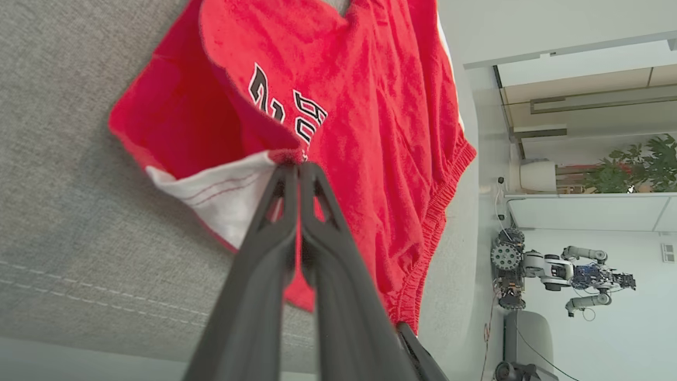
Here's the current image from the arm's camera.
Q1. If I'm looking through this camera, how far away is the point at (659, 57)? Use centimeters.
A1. 297 cm

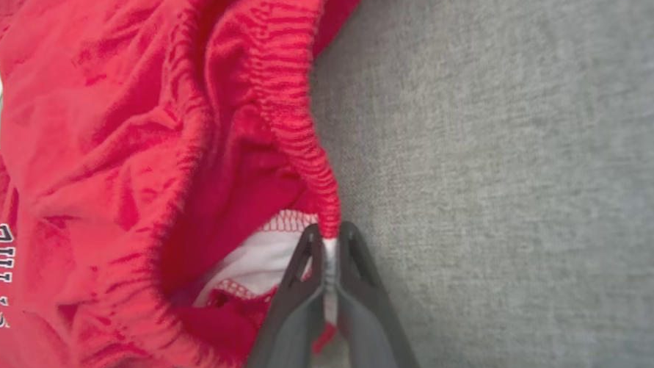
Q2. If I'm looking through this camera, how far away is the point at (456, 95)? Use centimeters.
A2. 9 cm

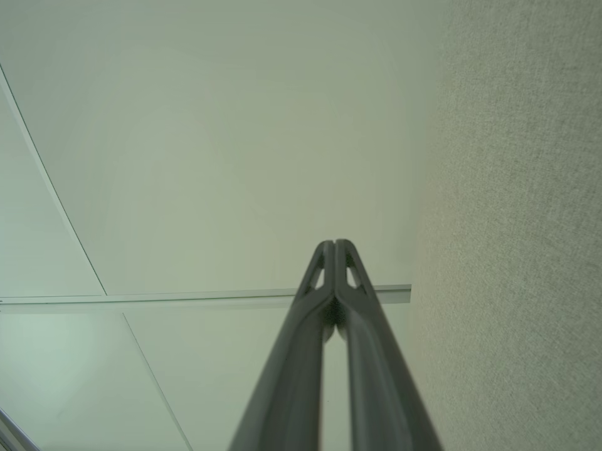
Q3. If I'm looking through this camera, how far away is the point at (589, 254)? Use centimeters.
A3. 13 cm

